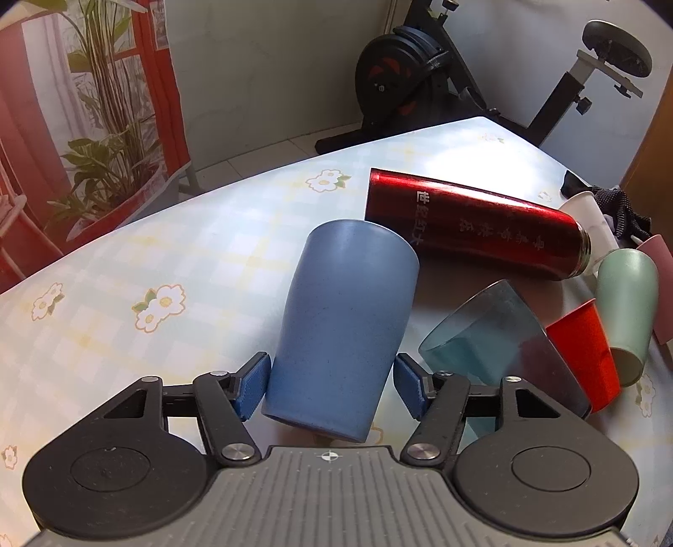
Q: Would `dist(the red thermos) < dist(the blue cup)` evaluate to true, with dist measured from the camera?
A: No
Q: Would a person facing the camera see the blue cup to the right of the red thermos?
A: Yes
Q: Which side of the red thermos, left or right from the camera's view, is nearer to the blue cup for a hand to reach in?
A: Left
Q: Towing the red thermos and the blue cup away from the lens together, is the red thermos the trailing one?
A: No
